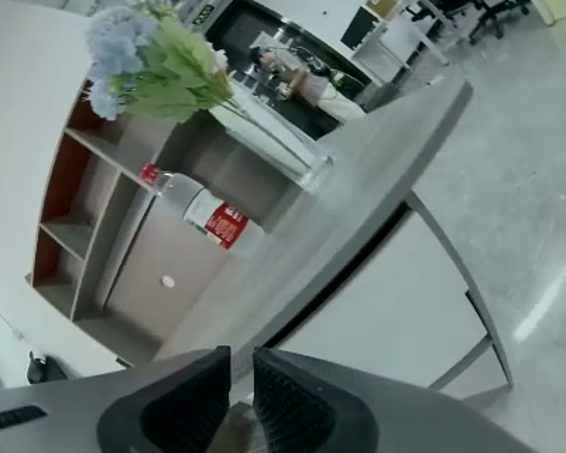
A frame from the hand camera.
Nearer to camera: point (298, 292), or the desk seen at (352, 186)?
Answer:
point (298, 292)
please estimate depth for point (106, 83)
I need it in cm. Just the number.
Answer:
13.6
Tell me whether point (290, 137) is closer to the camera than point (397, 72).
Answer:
yes
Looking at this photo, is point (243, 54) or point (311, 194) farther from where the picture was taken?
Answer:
point (243, 54)
